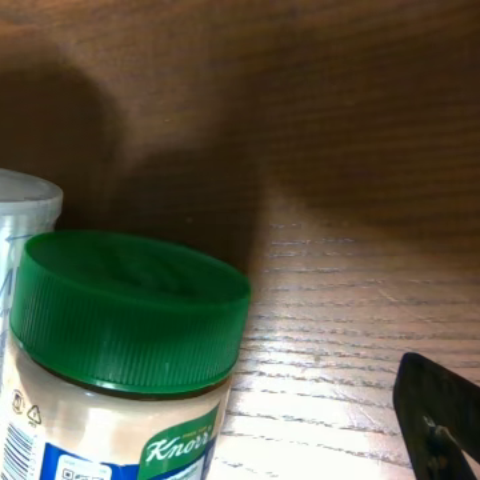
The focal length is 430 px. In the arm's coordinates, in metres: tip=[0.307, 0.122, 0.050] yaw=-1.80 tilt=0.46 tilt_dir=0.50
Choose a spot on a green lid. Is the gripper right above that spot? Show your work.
Green lid: at (128, 315)
Spot straight below the gripper: (187, 385)
Gap right in the picture: about -0.011 m
Gap up in the picture: about 0.018 m
Picture right, in the arm's axes = (cos(yaw), sin(yaw)) = (cos(-1.80), sin(-1.80)) = (-0.227, -0.974)
Picture up, in the arm's axes = (-sin(yaw), cos(yaw)) = (0.974, -0.227)
Move = gap right * picture right + gap up * picture up = -0.011 * (-0.227, -0.974) + 0.018 * (0.974, -0.227) = (0.020, 0.007) m
Target = tip + move = (0.307, 0.122) + (0.020, 0.007) = (0.327, 0.129) m
Length of the move = sqrt(0.020^2 + 0.007^2) = 0.021 m
Lined up (within 0.02 m)? 0.021 >= 0.02, so no
